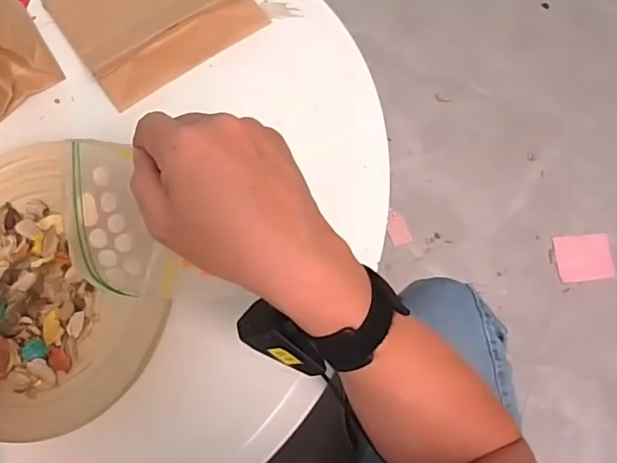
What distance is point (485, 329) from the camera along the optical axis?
0.480 meters

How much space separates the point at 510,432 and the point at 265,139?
284 mm

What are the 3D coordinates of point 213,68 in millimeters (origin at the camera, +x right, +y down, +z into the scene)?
(-102, -183, 581)

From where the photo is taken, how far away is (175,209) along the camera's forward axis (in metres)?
0.290

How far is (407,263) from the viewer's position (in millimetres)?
1137

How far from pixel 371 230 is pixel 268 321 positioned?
18.8cm

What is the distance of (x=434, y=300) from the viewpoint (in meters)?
0.484

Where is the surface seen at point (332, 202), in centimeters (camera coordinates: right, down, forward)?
(2.2, -2.7, 50.5)

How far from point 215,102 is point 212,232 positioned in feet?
1.012

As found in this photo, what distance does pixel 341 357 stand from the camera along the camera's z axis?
12.97 inches

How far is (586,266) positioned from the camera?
3.626ft

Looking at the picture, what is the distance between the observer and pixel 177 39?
587 millimetres

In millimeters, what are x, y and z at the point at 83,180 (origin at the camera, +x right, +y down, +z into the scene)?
(-171, -40, 387)

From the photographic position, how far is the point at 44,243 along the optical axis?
0.469 m

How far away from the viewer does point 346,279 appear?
0.315 m
